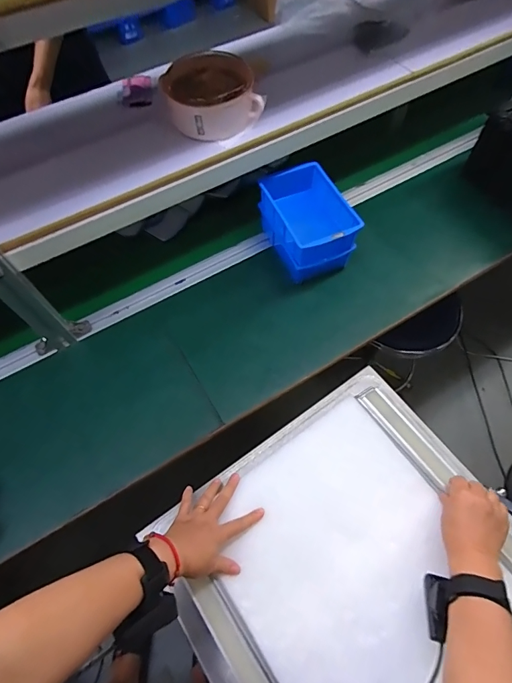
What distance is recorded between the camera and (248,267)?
0.814m

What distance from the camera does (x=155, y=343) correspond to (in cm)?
73.4

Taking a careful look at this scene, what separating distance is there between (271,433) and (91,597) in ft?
1.182

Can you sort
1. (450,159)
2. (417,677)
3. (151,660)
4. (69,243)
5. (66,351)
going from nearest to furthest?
(417,677), (69,243), (66,351), (450,159), (151,660)

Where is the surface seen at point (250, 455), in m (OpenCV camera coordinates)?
(-0.010, 0.195, 0.655)

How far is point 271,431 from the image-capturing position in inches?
26.32

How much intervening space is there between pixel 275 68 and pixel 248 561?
850mm

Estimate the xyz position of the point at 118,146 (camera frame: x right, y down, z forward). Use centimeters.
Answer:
(-25.2, -35.8, 70.5)

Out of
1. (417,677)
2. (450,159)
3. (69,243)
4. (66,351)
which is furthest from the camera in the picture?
(450,159)

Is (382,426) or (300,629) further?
(382,426)

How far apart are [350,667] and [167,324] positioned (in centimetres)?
59.8

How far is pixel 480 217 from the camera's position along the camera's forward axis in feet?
2.817

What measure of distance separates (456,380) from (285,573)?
3.686ft

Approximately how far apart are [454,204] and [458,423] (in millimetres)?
796

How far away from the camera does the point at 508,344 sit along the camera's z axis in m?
1.482

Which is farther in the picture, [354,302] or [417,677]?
[354,302]

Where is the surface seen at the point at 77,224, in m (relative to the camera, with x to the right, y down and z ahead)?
(-0.274, -0.179, 0.588)

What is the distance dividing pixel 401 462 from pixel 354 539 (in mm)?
138

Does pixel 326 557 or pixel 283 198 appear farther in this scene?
pixel 283 198

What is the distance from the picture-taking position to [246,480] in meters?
0.604

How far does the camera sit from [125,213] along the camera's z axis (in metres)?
0.619

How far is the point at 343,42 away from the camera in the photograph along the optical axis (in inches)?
29.65

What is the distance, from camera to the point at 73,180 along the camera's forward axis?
0.672 m
